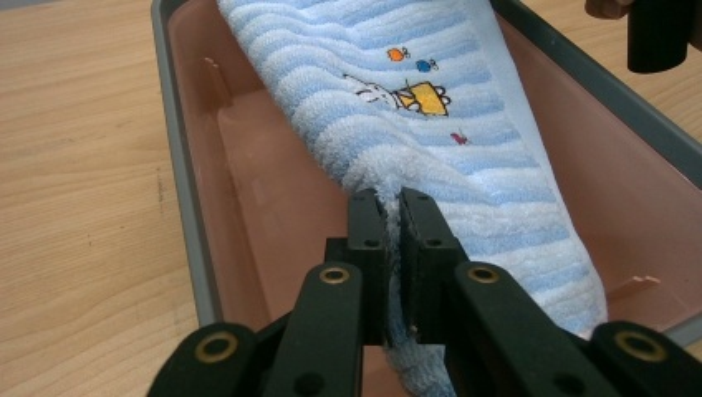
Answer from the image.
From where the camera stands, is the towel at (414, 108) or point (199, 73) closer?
the towel at (414, 108)
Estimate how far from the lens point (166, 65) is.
16.7 cm
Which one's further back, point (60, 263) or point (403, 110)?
point (60, 263)
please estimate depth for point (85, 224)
22.2 cm
